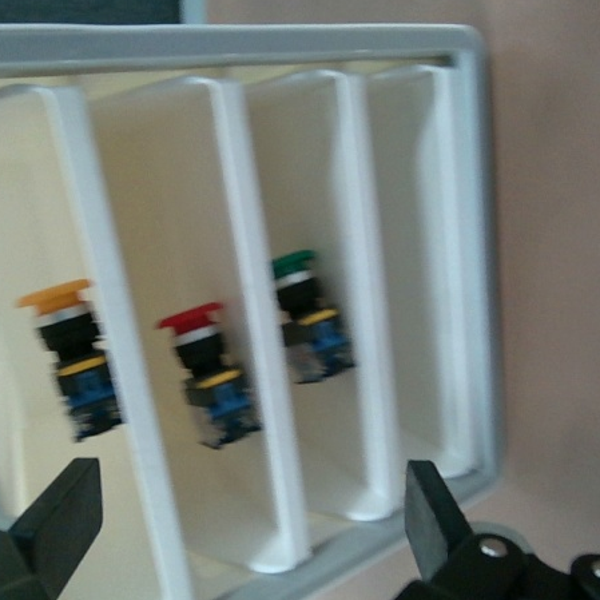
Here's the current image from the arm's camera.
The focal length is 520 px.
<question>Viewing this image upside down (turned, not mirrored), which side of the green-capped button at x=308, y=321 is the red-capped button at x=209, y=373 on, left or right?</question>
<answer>right</answer>
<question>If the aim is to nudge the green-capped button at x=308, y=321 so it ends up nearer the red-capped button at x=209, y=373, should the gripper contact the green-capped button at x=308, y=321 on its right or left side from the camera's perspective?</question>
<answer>right</answer>
